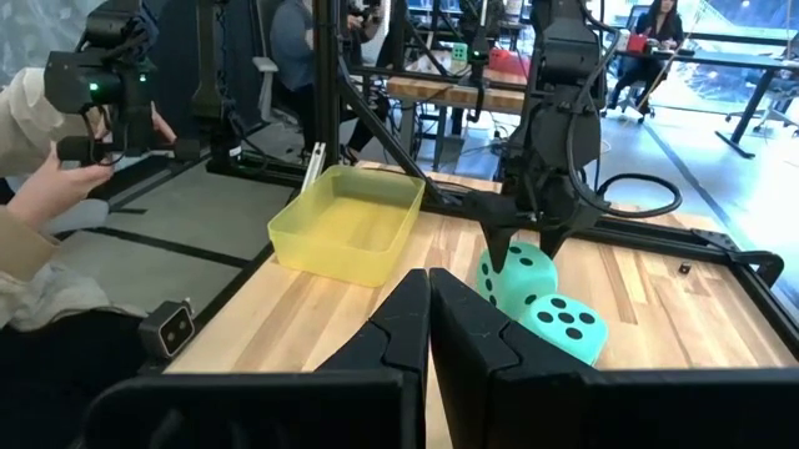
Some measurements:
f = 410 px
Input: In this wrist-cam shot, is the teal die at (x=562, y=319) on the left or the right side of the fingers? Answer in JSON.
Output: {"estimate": "right"}
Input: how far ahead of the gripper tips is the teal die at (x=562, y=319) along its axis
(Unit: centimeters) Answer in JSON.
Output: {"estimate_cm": 27.5}
